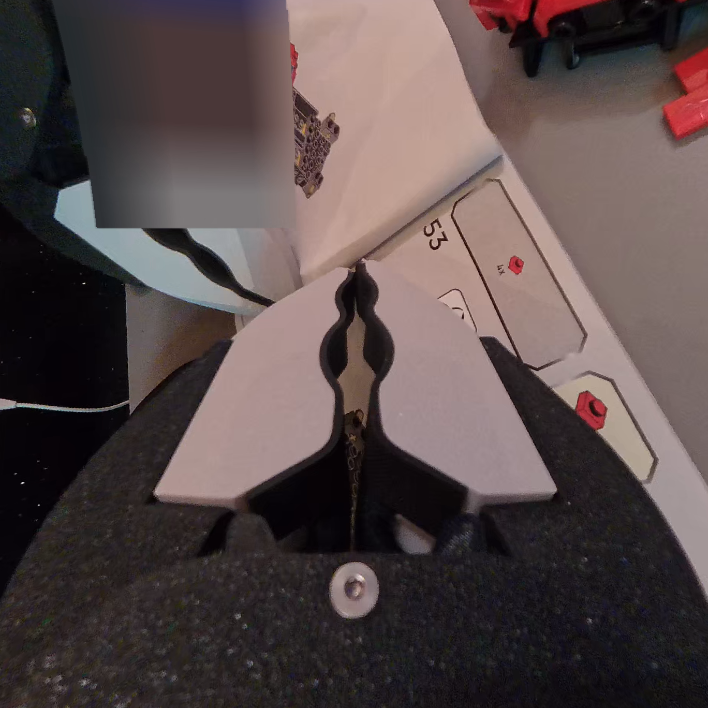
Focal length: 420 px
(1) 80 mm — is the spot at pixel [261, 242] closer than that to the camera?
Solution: no
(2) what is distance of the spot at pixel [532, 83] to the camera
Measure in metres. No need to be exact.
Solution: 0.11 m
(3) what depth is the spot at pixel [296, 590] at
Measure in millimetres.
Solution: 54 mm
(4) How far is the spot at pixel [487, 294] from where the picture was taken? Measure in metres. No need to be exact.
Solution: 0.11 m
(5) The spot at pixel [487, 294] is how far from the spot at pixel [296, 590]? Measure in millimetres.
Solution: 87 mm
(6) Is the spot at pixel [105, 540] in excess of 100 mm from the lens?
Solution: no
